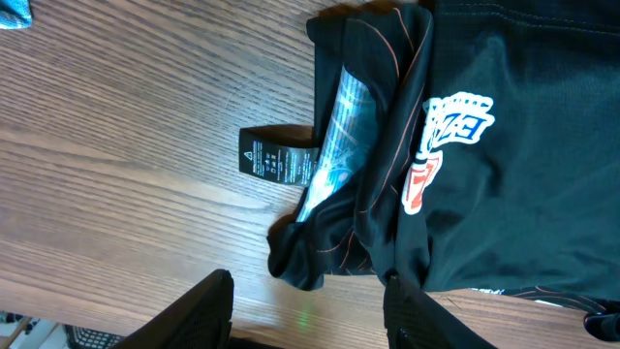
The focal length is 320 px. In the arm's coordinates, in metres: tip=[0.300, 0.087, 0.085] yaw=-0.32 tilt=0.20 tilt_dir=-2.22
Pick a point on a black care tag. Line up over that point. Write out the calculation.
Black care tag: at (281, 164)
Spot straight below the gripper: (321, 139)
Gap right in the image ≈ -0.022 m
Gap up in the image ≈ -0.018 m
Image right, in the arm's axes = (cos(yaw), sin(yaw)) = (cos(-0.32), sin(-0.32)) = (0.949, -0.315)
Image up, in the arm's axes = (-sin(yaw), cos(yaw)) = (0.315, 0.949)
Move = gap right · image right + gap up · image up = -0.022 · (0.949, -0.315) + (-0.018) · (0.315, 0.949) = (-0.027, -0.010) m
Goal = tip + move = (0.300, 0.087) + (-0.027, -0.010) = (0.273, 0.077) m
Length of the move = √((-0.027)² + (-0.010)²) = 0.029 m
Lined up already (within 0.02 m)? 0.029 ≥ 0.02, so no
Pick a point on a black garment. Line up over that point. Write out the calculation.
Black garment: at (513, 226)
Spot straight below the gripper: (321, 139)
Gap right in the image ≈ 0.112 m
Gap up in the image ≈ -0.046 m
Image right, in the arm's axes = (cos(yaw), sin(yaw)) = (cos(-0.32), sin(-0.32)) = (0.949, -0.315)
Image up, in the arm's axes = (-sin(yaw), cos(yaw)) = (0.315, 0.949)
Move = gap right · image right + gap up · image up = 0.112 · (0.949, -0.315) + (-0.046) · (0.315, 0.949) = (0.092, -0.079) m
Goal = tip + move = (0.300, 0.087) + (0.092, -0.079) = (0.392, 0.008) m
Length of the move = √(0.092² + (-0.079)²) = 0.121 m
Lined up already (within 0.02 m)? 0.121 ≥ 0.02, so no
